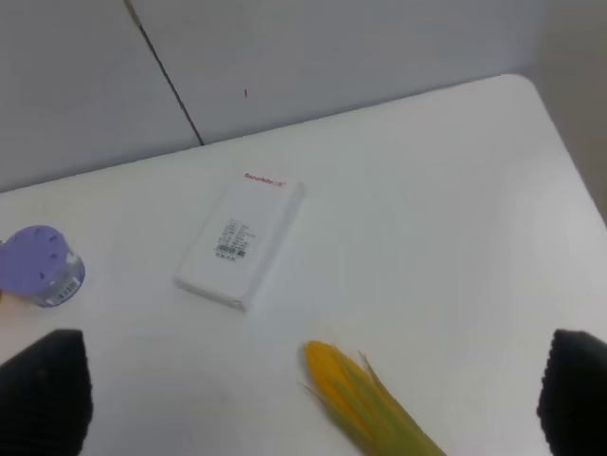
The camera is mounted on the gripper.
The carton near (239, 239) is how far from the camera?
about 22.7 in
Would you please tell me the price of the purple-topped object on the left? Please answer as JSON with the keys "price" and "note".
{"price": null, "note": "The price can't be told from the photo."}
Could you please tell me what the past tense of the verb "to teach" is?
The past tense of "to teach" is "taught".
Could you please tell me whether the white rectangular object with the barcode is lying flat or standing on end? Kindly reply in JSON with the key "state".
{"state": "lying flat"}
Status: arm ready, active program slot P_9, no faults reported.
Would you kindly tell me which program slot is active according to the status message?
The active program slot is P_9.
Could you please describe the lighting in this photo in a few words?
Fairly even, with soft shadows.
